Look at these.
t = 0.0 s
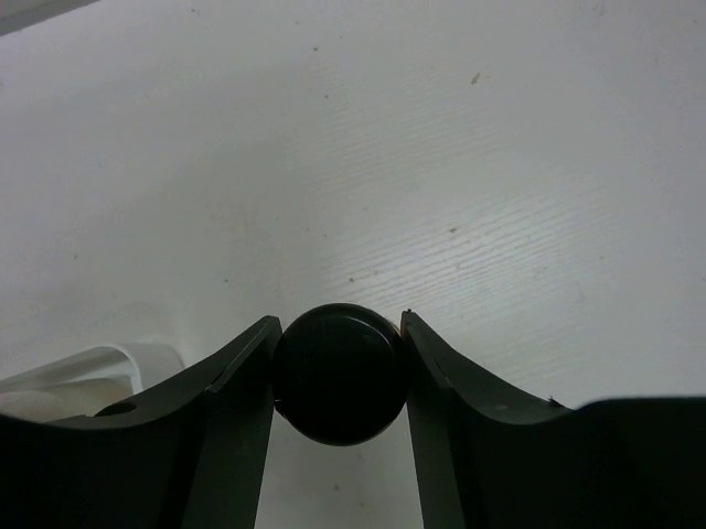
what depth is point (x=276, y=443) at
About 22.5 cm
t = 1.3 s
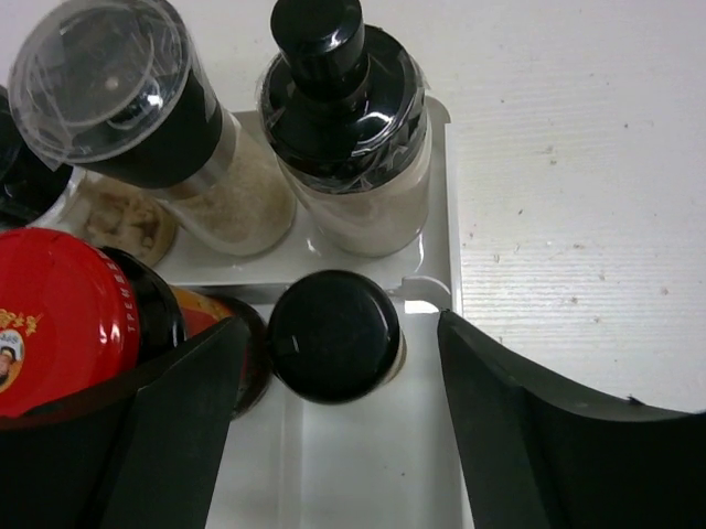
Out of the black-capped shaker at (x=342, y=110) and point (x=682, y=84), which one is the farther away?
Point (x=682, y=84)
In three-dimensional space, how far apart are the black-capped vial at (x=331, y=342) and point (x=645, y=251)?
About 19.2 cm
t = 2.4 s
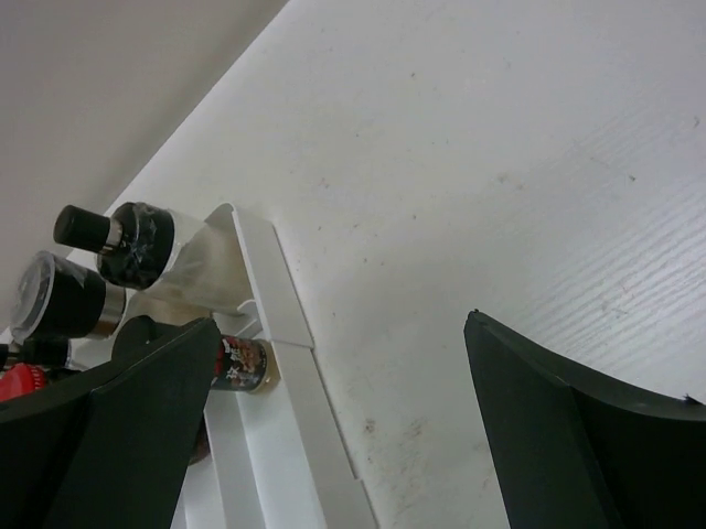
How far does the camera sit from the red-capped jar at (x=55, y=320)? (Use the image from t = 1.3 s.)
About 11.0 cm
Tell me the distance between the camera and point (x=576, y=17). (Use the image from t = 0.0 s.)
About 24.8 cm
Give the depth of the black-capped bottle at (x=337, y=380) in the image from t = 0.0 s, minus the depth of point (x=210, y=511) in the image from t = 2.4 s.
-19.8 cm
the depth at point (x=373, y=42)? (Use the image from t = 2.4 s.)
About 36.1 cm
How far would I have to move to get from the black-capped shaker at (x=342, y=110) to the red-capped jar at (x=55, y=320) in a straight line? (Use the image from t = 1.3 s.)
About 10.0 cm
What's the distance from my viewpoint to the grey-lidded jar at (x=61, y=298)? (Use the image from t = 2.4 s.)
About 28.4 cm
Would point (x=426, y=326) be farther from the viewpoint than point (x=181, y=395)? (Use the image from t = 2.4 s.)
Yep
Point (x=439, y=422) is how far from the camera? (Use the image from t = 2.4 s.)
About 24.1 cm
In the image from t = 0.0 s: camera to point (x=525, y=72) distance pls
About 24.5 cm
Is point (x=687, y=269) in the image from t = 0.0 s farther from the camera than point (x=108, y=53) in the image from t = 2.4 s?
Nope
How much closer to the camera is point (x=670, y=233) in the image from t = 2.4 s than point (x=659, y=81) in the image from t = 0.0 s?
3.5 cm
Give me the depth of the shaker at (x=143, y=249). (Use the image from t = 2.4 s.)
About 27.2 cm
